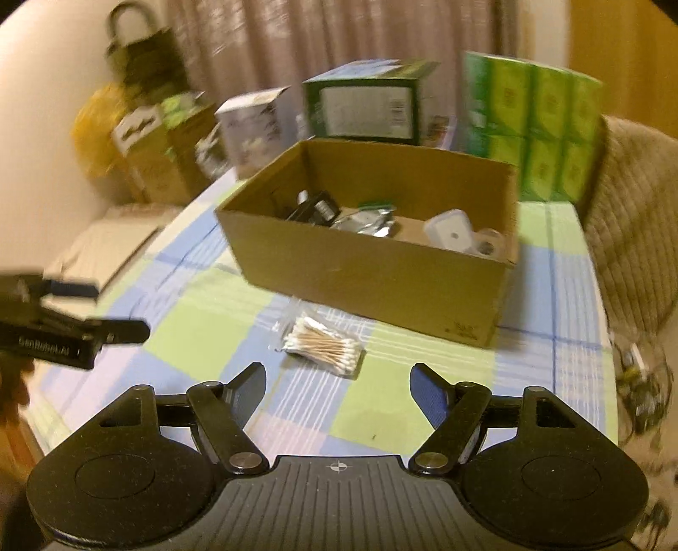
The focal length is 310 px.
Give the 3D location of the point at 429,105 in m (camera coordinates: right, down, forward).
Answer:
(0.170, -0.353, 0.502)

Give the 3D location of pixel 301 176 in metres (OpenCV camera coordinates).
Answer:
(-0.061, -0.193, 0.493)

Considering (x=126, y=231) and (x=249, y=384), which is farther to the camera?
(x=126, y=231)

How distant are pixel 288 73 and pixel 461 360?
1.662 meters

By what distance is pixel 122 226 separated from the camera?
1.249 metres

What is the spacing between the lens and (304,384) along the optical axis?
32.9 centimetres

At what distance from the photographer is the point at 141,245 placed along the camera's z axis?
2.945ft

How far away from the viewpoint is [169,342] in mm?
389

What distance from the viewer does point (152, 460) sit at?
0.050m

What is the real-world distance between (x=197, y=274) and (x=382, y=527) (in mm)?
502

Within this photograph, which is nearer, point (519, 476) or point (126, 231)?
point (519, 476)

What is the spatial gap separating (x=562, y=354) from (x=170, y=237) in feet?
2.247

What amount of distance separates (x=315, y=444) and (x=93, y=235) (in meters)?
1.657

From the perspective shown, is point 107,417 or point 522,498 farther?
point 107,417

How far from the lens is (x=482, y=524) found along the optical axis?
1.50 inches

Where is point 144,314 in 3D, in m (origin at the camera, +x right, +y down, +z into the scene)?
(-0.306, 0.033, 0.432)

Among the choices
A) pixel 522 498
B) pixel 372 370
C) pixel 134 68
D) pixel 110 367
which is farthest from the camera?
pixel 134 68

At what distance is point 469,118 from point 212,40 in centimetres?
170.6

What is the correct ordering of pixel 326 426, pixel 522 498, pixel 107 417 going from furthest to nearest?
pixel 326 426, pixel 107 417, pixel 522 498

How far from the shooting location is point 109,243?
1.162 meters

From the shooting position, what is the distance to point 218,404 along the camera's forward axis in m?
0.079

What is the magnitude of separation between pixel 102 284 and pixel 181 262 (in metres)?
0.769

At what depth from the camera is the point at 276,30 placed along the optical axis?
1.173 m
